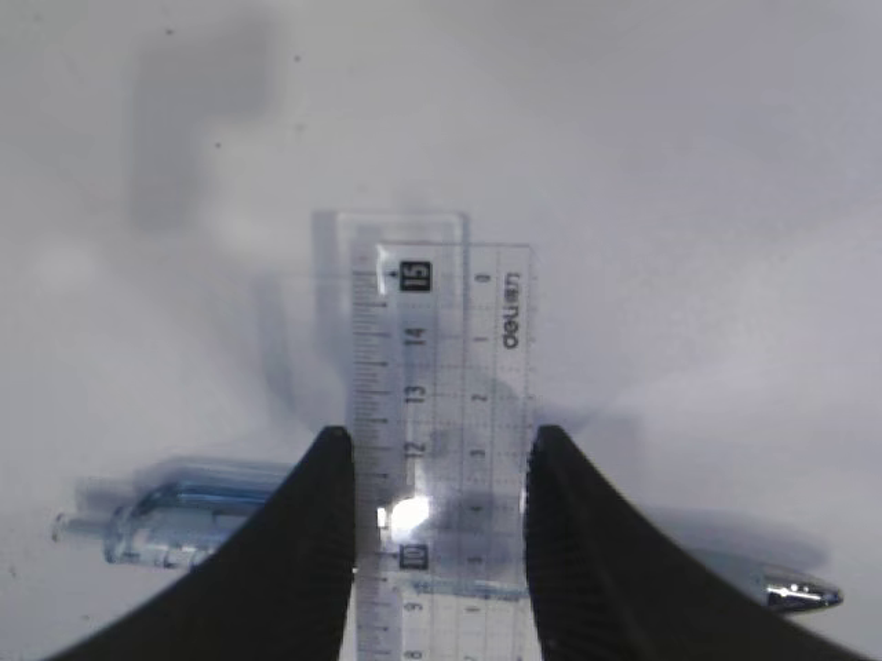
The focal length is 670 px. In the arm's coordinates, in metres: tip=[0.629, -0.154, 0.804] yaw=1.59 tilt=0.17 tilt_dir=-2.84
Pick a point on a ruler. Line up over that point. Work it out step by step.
Ruler: at (441, 413)
Where the gripper would land: (438, 433)
Gap right in the picture ~ 0.001 m
Gap up in the picture ~ 0.003 m
Picture right, in the arm's axes = (cos(yaw), sin(yaw)) = (cos(1.59), sin(1.59)) = (-0.019, 1.000)
Picture up, in the arm's axes = (-sin(yaw), cos(yaw)) = (-1.000, -0.019)
Move = gap right * picture right + gap up * picture up = 0.001 * (-0.019, 1.000) + 0.003 * (-1.000, -0.019) = (-0.003, 0.001) m
New position = tip + move = (0.629, -0.154) + (-0.003, 0.001) = (0.626, -0.153) m
Distance to move = sqrt((-0.003)**2 + 0.001**2) = 0.003 m
Lined up before the move (within 0.02 m)? 0.003 < 0.02, so yes
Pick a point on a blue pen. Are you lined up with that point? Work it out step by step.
Blue pen: at (181, 515)
Where the gripper would land: (438, 433)
Gap right in the picture ~ -0.051 m
Gap up in the picture ~ -0.021 m
Picture right, in the arm's axes = (cos(yaw), sin(yaw)) = (cos(1.59), sin(1.59)) = (-0.019, 1.000)
Picture up, in the arm's axes = (-sin(yaw), cos(yaw)) = (-1.000, -0.019)
Move = gap right * picture right + gap up * picture up = -0.051 * (-0.019, 1.000) + (-0.021) * (-1.000, -0.019) = (0.022, -0.051) m
New position = tip + move = (0.629, -0.154) + (0.022, -0.051) = (0.651, -0.205) m
Distance to move = sqrt(0.022**2 + (-0.051)**2) = 0.056 m
Lined up (within 0.02 m)? 0.056 >= 0.02, so no
